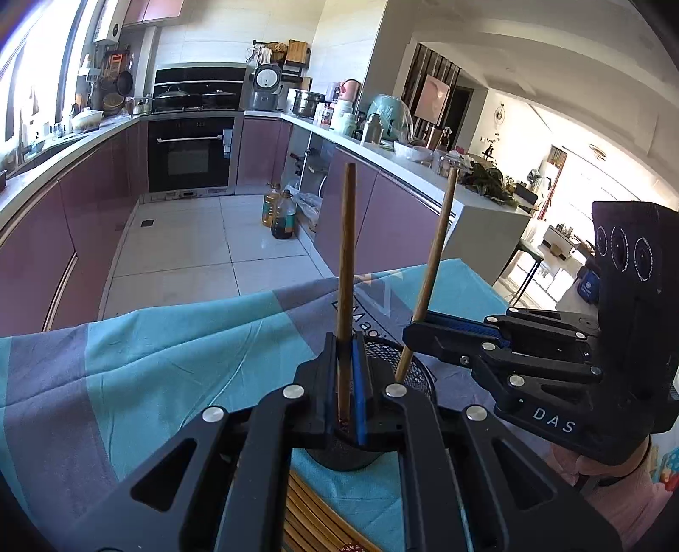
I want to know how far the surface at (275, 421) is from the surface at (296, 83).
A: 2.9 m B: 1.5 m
A
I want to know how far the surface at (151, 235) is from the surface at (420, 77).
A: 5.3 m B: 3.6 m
B
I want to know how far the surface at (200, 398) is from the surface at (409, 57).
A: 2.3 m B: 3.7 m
B
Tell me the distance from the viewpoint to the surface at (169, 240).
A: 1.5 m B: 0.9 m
A
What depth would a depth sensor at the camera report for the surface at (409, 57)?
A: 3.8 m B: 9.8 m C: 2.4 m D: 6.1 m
C
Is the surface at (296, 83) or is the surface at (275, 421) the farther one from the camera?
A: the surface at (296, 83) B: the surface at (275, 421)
A
